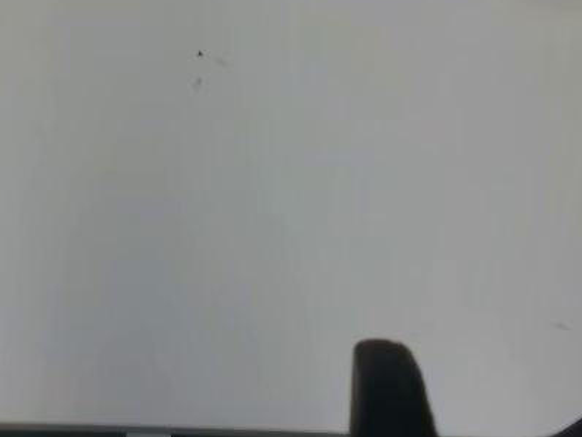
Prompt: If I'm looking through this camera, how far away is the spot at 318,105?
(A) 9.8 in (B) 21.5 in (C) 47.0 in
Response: (B) 21.5 in

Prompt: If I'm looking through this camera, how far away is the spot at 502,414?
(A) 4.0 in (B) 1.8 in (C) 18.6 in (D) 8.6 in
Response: (C) 18.6 in

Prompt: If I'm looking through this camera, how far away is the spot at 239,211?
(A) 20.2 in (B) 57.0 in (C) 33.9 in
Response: (A) 20.2 in

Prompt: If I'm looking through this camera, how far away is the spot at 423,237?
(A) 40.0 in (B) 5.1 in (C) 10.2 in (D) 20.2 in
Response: (D) 20.2 in

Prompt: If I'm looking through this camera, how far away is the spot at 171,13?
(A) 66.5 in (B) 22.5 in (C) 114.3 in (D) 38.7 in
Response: (B) 22.5 in

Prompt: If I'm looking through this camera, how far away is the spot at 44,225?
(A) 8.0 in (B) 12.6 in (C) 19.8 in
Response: (C) 19.8 in

